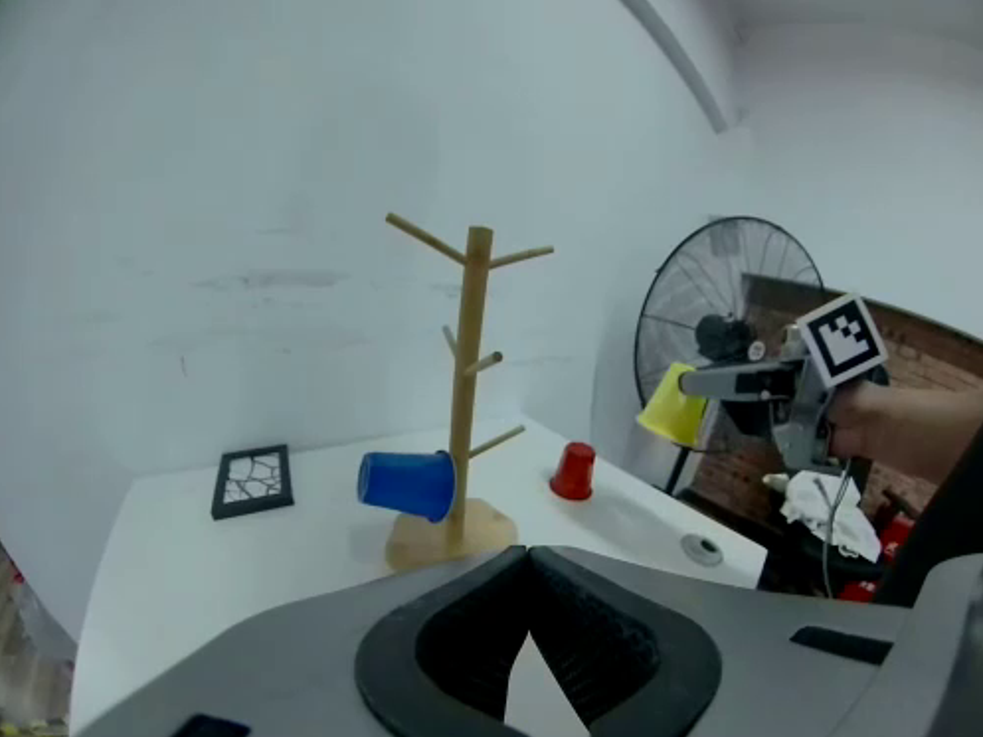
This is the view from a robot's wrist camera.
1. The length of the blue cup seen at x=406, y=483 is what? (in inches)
3.3 inches
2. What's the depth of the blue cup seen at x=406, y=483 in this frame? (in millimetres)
250 millimetres
